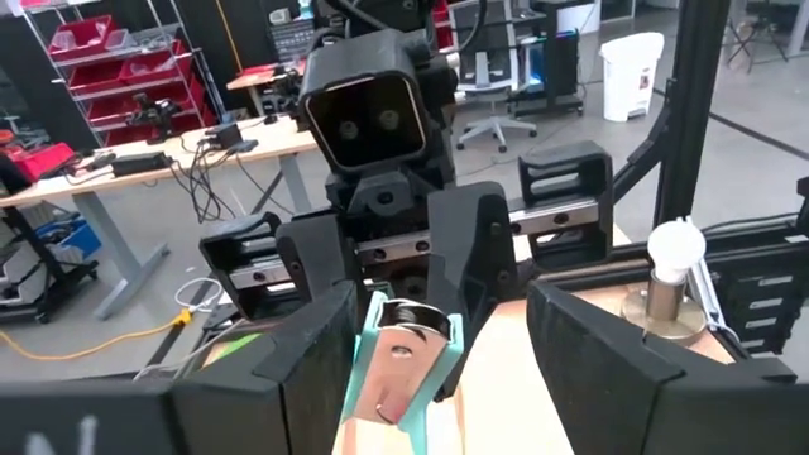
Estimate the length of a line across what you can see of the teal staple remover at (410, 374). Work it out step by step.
Physical size ≈ 2.2 cm
Edge pixels: (355, 355), (441, 386)
Size in pixels = sqrt((441 - 355)^2 + (386 - 355)^2) = 91 px
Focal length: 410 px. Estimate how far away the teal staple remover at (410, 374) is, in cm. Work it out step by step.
Depth = focal length * physical size / size in pixels = 410 * 2.2 / 91 = 9.9 cm
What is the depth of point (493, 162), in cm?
330.4
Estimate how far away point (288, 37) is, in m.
4.419
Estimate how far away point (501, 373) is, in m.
0.527
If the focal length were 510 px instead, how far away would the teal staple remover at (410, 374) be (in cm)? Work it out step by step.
Depth = focal length * physical size / size in pixels = 510 * 2.2 / 91 = 12.3 cm
